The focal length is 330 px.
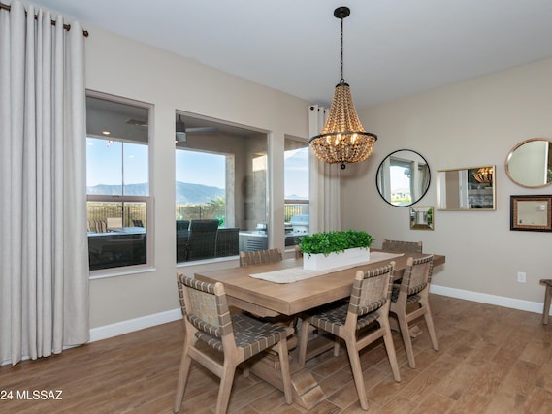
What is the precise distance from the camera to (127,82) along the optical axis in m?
3.17

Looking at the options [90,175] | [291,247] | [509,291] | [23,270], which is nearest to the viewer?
[23,270]

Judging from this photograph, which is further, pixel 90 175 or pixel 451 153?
pixel 451 153

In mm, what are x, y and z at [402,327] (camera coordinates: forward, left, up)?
(2395, -941, -896)

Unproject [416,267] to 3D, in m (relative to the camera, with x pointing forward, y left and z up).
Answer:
(2.38, -1.04, -0.45)

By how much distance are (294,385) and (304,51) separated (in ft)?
10.0

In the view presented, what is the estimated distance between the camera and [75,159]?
2803mm

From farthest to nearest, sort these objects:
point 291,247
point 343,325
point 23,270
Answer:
point 291,247, point 23,270, point 343,325

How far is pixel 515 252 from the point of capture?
12.1 ft

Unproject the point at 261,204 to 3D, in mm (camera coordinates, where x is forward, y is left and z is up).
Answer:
(4468, 193, 39)

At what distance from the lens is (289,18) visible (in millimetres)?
2812

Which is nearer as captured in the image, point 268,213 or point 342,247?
point 342,247

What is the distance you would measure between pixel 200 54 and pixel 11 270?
258 centimetres

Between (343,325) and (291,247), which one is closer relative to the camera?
(343,325)

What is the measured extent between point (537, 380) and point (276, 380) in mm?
1784

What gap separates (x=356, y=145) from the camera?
280 centimetres

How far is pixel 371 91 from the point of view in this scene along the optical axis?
448 centimetres

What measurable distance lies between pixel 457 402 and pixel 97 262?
3062mm

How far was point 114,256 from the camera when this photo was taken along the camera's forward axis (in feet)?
10.5

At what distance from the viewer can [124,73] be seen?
10.4ft

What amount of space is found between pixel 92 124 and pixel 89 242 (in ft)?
3.58

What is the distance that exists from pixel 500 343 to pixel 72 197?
12.6 ft

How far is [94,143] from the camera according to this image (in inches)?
122
